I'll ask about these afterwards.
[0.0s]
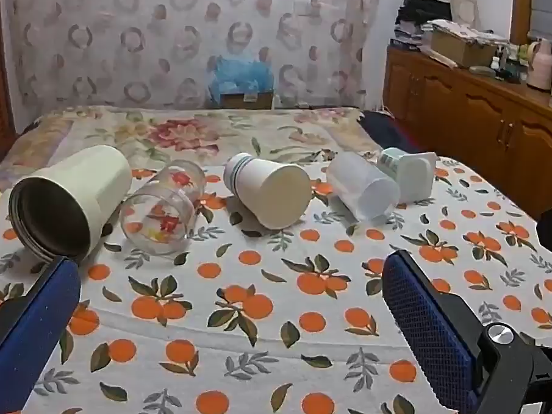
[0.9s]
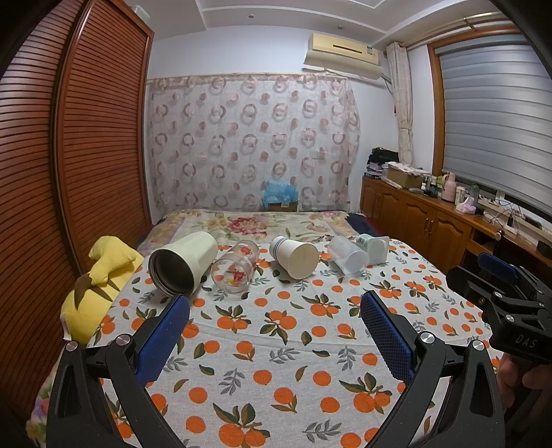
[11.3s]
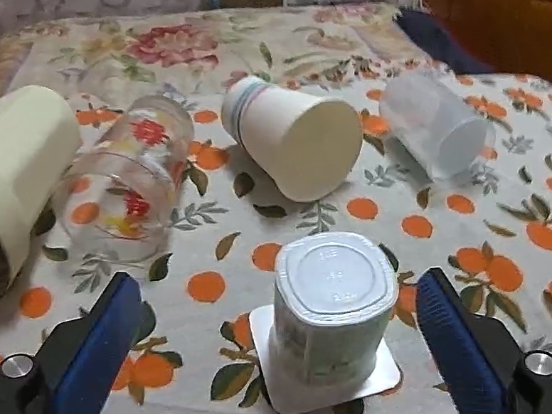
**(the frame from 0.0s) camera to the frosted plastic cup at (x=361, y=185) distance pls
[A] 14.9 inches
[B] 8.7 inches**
[A]

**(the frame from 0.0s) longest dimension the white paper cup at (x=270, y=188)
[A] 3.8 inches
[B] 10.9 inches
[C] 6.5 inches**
[A]

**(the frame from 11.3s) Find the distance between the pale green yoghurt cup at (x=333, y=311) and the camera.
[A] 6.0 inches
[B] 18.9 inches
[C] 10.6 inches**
[A]

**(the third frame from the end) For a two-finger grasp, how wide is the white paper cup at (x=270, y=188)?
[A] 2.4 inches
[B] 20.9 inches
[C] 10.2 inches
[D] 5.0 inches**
[A]

